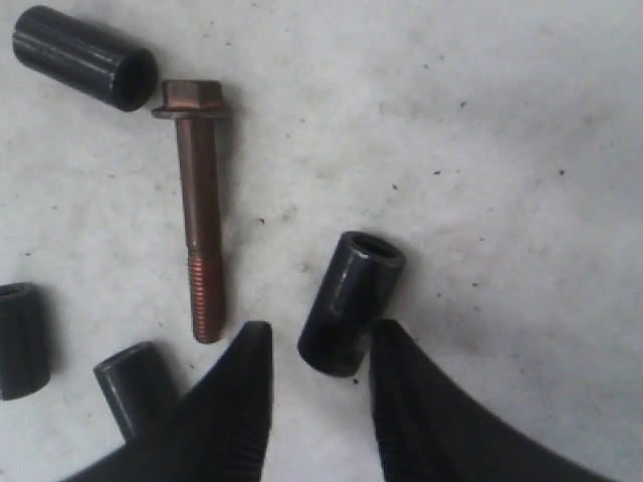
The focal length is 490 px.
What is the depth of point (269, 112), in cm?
13.0
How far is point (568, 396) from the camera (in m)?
0.123
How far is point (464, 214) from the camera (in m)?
0.122
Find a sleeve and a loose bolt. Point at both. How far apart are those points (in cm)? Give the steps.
Sleeve: at (355, 291), depth: about 12.0 cm
Loose bolt: at (199, 211), depth: about 13.1 cm
Difference in the image plane: about 4.5 cm
Depth difference = 13.1 - 12.0 = 1.1 cm
Distance = sqrt(difference in the image plane^2 + depth difference^2) = sqrt(4.5^2 + 1.1^2) = 4.6 cm
